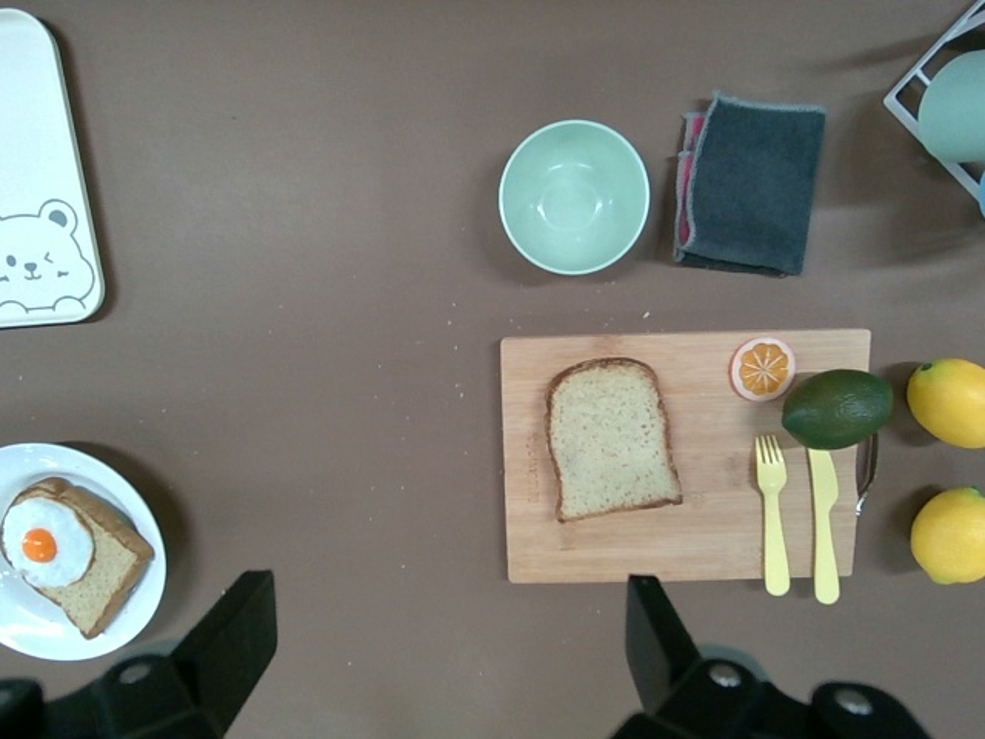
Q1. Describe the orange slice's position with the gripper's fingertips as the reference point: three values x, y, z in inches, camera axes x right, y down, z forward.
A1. 9.8, -2.5, 14.3

